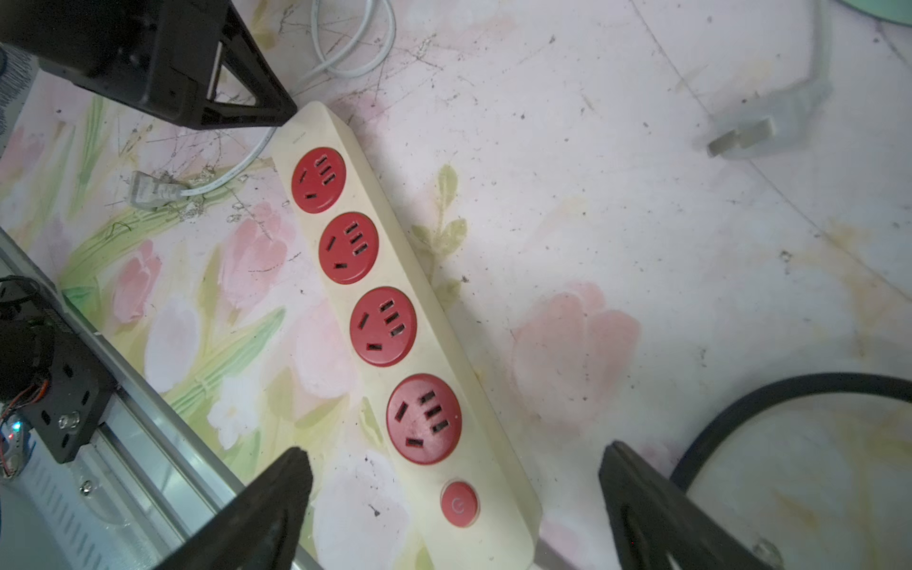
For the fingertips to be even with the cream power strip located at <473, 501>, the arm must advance 1.9 centimetres.
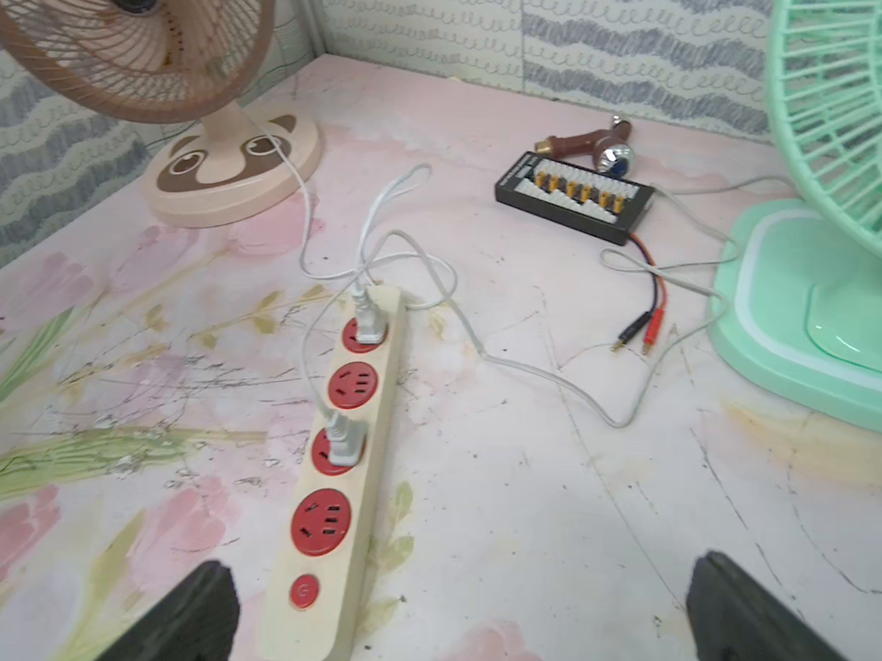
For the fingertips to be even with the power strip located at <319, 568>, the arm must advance 12.3 centimetres.
